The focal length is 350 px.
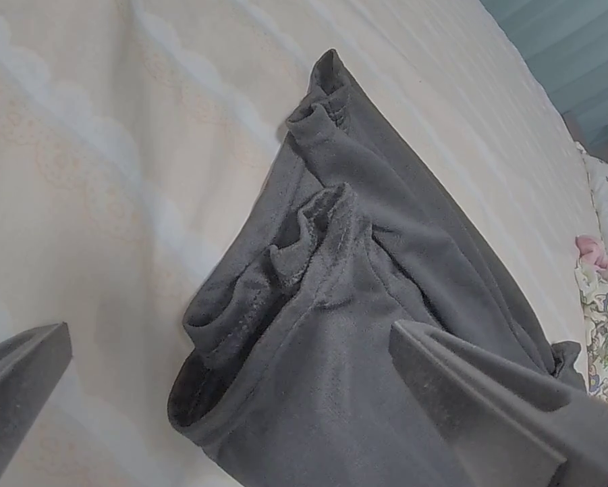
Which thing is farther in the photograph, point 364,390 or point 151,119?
point 364,390

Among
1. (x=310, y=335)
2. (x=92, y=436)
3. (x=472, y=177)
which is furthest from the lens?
(x=472, y=177)

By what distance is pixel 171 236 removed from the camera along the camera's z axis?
12.8cm

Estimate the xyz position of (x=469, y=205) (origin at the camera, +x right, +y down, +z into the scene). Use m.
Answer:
(0.156, -0.030, 0.324)

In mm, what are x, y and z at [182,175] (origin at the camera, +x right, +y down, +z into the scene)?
(-50, -27, 136)

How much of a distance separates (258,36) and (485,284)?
242mm

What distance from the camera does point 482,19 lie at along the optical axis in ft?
2.619

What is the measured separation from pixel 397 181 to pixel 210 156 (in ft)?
0.352

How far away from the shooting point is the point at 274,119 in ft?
0.597

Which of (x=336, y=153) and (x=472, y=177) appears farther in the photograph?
(x=472, y=177)

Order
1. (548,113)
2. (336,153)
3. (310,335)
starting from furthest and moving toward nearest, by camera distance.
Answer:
(548,113) → (336,153) → (310,335)

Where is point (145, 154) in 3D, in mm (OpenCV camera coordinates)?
(-62, -34, 125)

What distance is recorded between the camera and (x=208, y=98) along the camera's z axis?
0.154 m

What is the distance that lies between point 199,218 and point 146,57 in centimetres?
7.9

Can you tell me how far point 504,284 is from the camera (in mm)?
303

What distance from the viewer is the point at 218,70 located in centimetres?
16.2

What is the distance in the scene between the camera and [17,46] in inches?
3.67

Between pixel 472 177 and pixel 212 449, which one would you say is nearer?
pixel 212 449

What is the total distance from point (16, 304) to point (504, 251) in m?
0.404

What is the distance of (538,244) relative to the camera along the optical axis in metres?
0.463

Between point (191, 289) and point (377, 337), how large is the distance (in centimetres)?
9.0

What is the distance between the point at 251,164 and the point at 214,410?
108 millimetres

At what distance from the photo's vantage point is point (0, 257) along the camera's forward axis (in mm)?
86
